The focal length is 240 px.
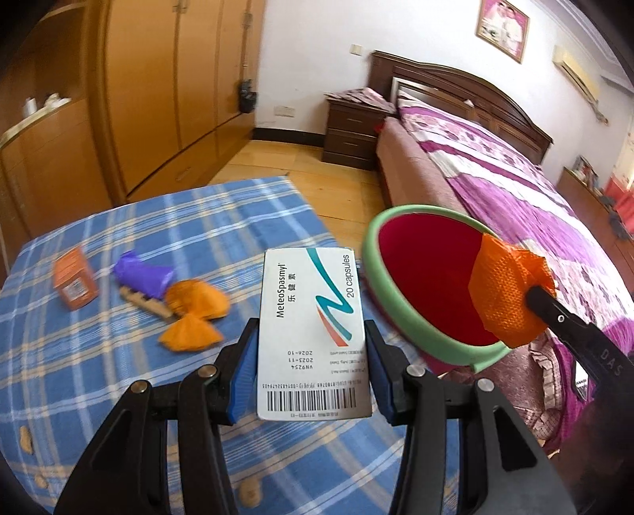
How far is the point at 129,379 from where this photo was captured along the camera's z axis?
14.8 centimetres

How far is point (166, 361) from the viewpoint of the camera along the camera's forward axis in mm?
170

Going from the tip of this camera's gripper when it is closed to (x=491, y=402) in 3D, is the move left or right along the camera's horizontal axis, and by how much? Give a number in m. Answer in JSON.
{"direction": "right", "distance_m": 0.056}

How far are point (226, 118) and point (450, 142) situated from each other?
1.42 m

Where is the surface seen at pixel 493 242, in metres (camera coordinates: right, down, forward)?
(0.140, -0.015, 0.152)

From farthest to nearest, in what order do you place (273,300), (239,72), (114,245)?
(239,72) > (114,245) > (273,300)

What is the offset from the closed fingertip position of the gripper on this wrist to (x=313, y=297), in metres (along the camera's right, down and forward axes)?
(0.000, -0.018, -0.016)

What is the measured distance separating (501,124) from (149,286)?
2.62 m

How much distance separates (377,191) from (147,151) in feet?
4.57

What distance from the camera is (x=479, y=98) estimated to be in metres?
1.40

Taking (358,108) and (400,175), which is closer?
(400,175)

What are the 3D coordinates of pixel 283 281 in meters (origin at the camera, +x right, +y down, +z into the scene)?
(-0.015, 0.010, 0.120)

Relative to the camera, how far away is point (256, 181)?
1.286 feet

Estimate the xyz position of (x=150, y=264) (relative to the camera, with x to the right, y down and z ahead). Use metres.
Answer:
(-0.190, 0.002, 0.238)

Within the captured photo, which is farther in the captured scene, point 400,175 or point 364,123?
point 364,123

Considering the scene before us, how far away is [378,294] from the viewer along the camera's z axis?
23.4 centimetres

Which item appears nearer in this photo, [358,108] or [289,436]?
[289,436]

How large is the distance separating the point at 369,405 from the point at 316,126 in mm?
2211

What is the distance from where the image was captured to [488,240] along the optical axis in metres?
0.16

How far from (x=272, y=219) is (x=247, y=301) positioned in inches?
5.21

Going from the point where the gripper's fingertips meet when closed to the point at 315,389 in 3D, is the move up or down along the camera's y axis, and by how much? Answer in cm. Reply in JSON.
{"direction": "down", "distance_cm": 1.8}

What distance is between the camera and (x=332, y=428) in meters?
0.16

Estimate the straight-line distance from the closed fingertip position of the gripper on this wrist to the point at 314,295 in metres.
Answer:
0.02

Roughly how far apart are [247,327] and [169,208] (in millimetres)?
297

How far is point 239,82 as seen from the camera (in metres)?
1.29

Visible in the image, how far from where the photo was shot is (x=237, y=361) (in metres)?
0.08

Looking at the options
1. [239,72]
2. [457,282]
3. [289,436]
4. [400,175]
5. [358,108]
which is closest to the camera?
[289,436]
